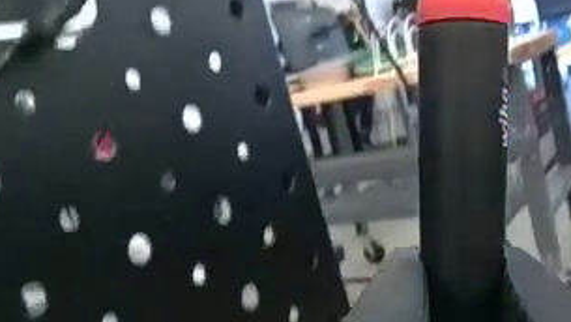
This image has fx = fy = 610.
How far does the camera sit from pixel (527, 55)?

2099 millimeters.

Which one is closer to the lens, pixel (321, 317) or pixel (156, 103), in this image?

Pixel (156, 103).

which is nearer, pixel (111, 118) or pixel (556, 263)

Pixel (111, 118).

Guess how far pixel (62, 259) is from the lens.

138 millimeters.

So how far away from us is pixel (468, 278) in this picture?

85 millimeters.

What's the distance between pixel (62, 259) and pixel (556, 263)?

2314 millimeters.

